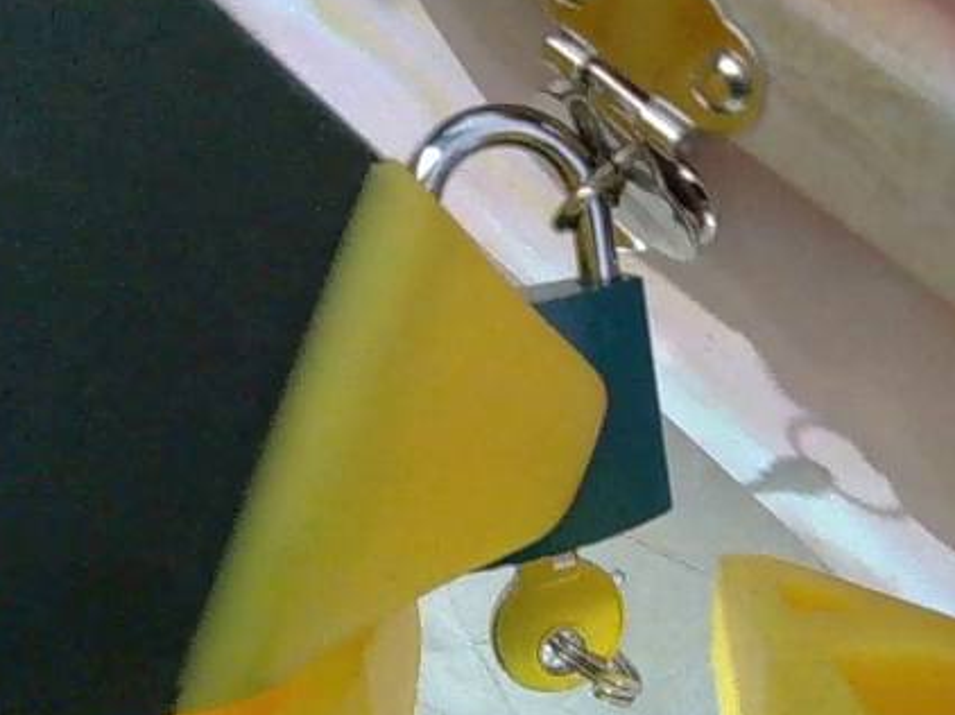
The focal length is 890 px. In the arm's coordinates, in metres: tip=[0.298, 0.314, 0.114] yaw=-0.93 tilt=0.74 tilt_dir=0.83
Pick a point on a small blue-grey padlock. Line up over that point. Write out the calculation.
Small blue-grey padlock: at (612, 388)
Where the gripper would land: (642, 553)
Gap right in the image ~ 0.007 m (measured in the arm's xy plane; from this camera angle, the point appears left of the landing spot)
Gap up in the image ~ 0.021 m
Image right, in the arm's axes = (cos(yaw), sin(yaw)) = (cos(-0.93), sin(-0.93)) = (0.598, -0.802)
Image up, in the arm's axes = (-sin(yaw), cos(yaw)) = (0.802, 0.598)
Move = gap right * image right + gap up * image up = 0.007 * (0.598, -0.802) + 0.021 * (0.802, 0.598) = (0.021, 0.007) m
Goal = tip + move = (0.298, 0.314) + (0.021, 0.007) = (0.319, 0.321) m
Distance to move = sqrt(0.021**2 + 0.007**2) = 0.022 m
Lined up already (within 0.02 m)? 0.022 >= 0.02, so no
